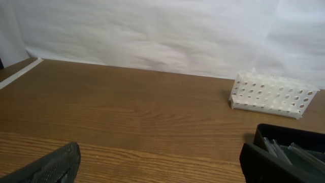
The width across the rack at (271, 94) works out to 10.3 centimetres.
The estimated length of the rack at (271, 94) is 19.8 centimetres.
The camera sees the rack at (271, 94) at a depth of 43.7 centimetres.
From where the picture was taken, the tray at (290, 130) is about 32.9 centimetres away.
